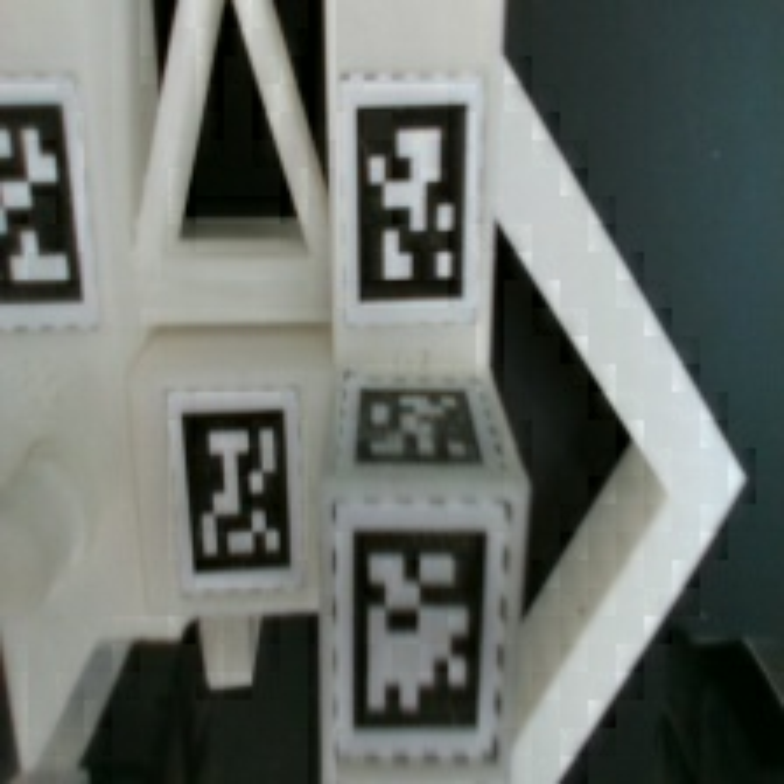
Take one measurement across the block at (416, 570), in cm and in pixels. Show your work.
Actual size ~ 2.8 cm
Opposite edges: (322, 565), (518, 576)
Apparent size = sqrt((518 - 322)**2 + (576 - 565)**2) = 196 px
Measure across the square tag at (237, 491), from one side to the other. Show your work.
Actual size ~ 2.4 cm
Opposite edges: (176, 491), (299, 491)
Apparent size = 299 - 176 = 123 px
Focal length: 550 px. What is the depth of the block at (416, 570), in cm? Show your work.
Distance from the camera = focal length * actual size / apparent size = 550 * 2.8 / 196 = 7.9 cm
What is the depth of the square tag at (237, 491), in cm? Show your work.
Distance from the camera = focal length * actual size / apparent size = 550 * 2.4 / 123 = 10.7 cm
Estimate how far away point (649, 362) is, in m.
0.182
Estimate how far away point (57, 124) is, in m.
0.095
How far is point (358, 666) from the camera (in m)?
0.083
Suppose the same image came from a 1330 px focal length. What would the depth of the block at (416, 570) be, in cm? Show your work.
Distance from the camera = focal length * actual size / apparent size = 1330 * 2.8 / 196 = 19.0 cm
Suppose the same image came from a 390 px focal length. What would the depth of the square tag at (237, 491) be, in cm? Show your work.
Distance from the camera = focal length * actual size / apparent size = 390 * 2.4 / 123 = 7.6 cm
